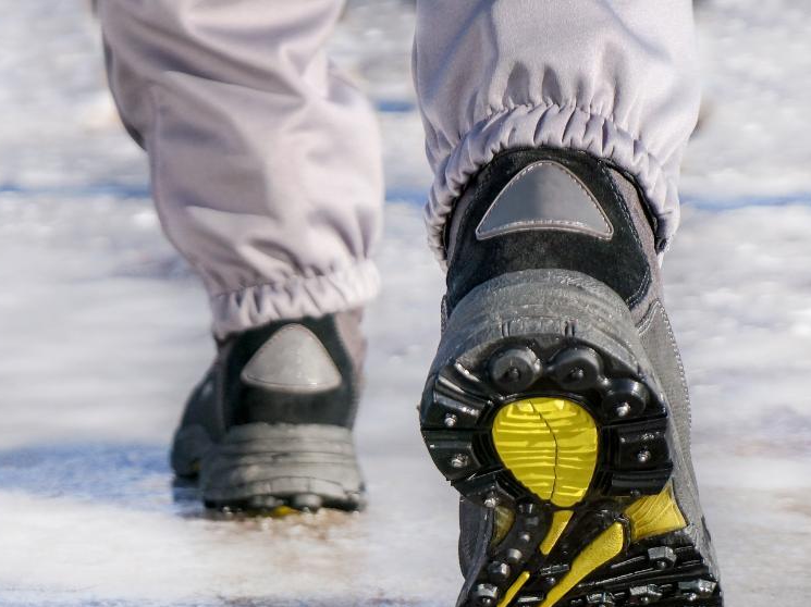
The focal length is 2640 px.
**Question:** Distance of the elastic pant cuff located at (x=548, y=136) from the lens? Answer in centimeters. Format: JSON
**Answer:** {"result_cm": 94.9}

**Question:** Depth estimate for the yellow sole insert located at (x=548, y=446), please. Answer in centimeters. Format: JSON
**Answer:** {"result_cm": 90.7}

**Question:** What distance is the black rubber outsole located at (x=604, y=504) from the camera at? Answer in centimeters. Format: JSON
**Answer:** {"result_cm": 92.5}

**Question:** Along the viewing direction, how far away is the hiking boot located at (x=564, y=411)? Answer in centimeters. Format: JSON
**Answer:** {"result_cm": 89.9}

